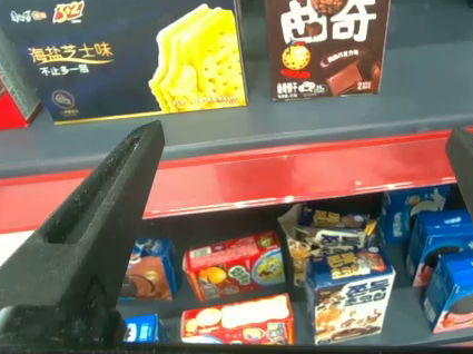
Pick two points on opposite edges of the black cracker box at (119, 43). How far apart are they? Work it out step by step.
Physical size ≈ 15.8 cm
Edge pixels: (17, 53), (237, 32)
Size in pixels = √((237 − 17)² + (53 − 32)²) = 221 px
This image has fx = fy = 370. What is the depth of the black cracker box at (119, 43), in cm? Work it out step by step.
Depth = focal length × physical size ÷ size in pixels = 370 × 15.8 ÷ 221 = 26.5 cm
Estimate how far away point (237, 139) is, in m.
0.271
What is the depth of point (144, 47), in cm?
26.4
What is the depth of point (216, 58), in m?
0.275
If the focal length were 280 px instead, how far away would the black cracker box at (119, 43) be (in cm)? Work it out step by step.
Depth = focal length × physical size ÷ size in pixels = 280 × 15.8 ÷ 221 = 20.0 cm
